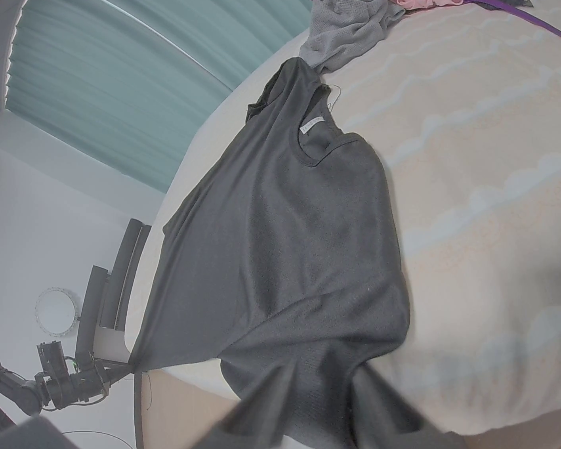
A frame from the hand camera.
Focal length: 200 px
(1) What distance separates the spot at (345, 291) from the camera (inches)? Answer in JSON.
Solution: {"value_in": 4.9}
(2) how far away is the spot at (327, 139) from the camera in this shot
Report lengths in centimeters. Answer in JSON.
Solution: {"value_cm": 21.4}
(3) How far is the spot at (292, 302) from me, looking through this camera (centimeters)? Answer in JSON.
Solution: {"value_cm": 15.6}
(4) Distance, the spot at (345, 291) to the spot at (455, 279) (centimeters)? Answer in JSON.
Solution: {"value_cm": 6.9}
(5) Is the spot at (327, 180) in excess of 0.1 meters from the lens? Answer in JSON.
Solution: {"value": true}
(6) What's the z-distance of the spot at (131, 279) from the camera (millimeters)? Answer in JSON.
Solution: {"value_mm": 1871}
